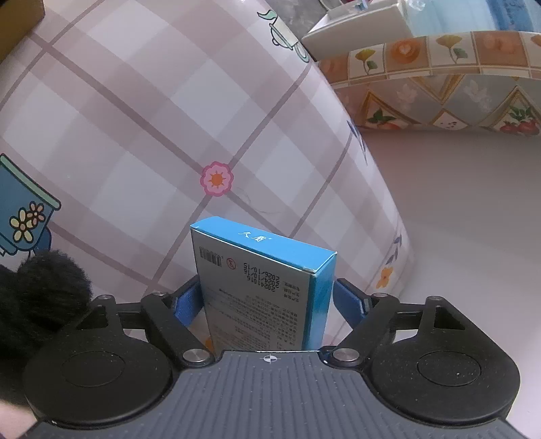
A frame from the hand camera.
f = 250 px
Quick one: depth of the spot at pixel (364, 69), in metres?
0.411 metres.
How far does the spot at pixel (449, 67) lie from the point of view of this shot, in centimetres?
26.7 centimetres.
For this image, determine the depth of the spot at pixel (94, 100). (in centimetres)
9.5 centimetres.
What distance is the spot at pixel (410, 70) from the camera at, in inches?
12.9 inches.
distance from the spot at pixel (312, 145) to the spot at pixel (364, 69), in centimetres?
37.1 centimetres.
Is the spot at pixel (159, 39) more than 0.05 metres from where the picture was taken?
Yes.
